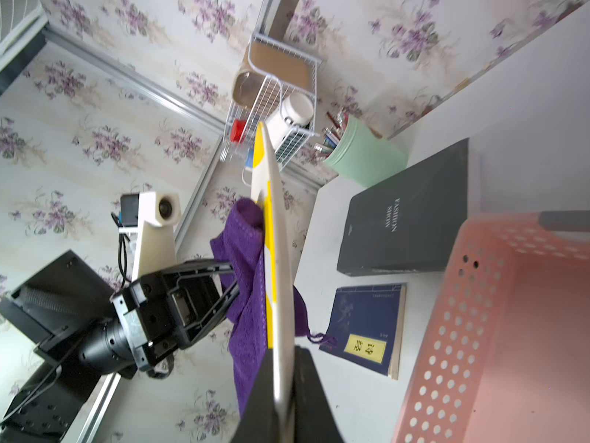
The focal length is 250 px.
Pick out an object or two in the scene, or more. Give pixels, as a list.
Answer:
- striped plate (276, 249)

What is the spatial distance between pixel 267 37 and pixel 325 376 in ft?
2.172

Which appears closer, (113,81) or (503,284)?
(503,284)

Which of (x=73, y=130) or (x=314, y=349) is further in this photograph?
(x=73, y=130)

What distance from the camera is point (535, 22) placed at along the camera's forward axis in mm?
417

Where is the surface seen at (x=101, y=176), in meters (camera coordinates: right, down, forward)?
(-0.561, -0.120, 0.685)

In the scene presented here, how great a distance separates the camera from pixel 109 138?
71.3 cm

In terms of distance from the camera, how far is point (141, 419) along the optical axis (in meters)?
0.620

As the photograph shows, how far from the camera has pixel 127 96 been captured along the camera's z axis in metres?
0.755

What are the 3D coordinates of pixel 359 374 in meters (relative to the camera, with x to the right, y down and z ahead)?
(0.110, 0.246, 0.436)

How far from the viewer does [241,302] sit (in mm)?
209

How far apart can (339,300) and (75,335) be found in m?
0.454

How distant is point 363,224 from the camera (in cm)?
52.5

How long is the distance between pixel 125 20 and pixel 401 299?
0.873m

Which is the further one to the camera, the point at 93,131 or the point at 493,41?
the point at 93,131

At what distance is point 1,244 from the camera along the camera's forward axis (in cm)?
55.8

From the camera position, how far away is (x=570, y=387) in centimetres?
22.4

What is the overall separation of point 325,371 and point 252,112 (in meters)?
0.562
